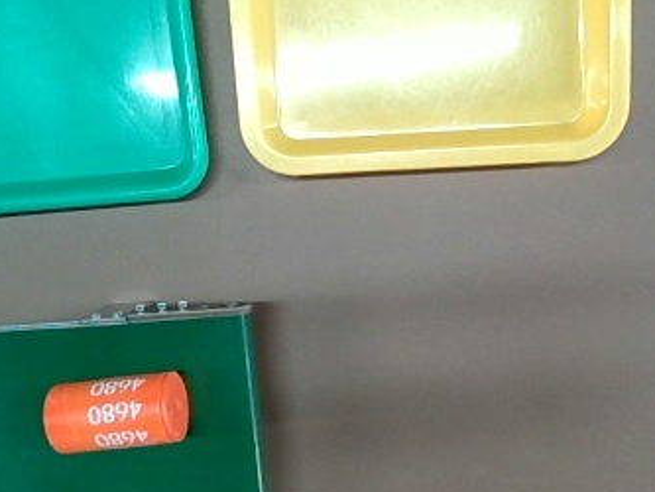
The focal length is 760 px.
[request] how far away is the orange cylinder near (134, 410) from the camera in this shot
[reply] I'd estimate 0.491 m.
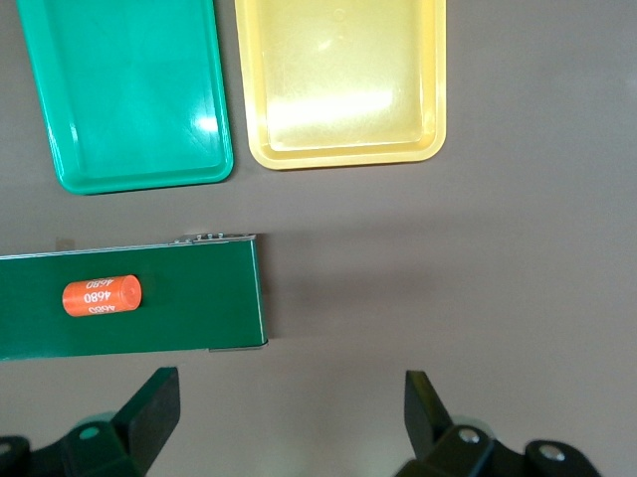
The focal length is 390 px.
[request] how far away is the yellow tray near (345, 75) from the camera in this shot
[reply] I'd estimate 0.526 m.
